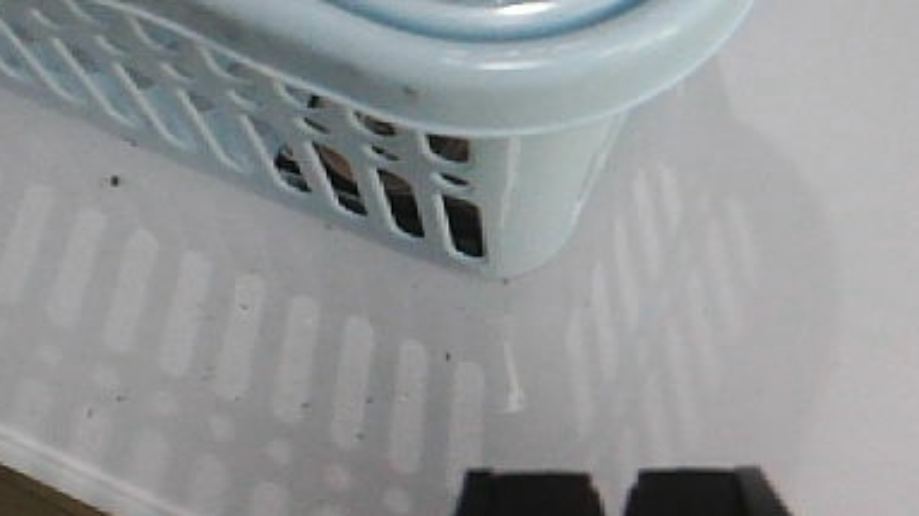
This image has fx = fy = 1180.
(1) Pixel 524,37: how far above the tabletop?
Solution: Roughly 186 millimeters.
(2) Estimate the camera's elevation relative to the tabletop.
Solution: Roughly 364 millimeters.
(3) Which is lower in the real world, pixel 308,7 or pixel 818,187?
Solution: Pixel 818,187.
